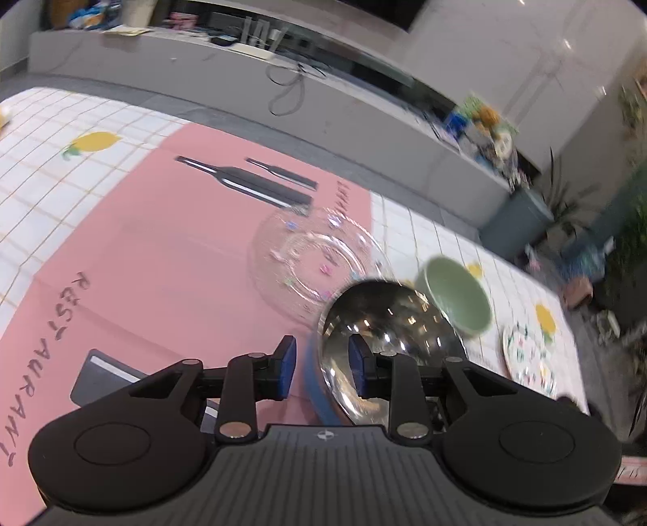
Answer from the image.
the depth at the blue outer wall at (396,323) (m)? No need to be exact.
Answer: 0.21m
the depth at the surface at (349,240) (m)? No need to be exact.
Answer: 0.34m
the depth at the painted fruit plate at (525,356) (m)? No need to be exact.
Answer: 0.35m
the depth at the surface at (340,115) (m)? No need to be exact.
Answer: 1.21m
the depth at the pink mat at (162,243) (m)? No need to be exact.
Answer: 0.24m
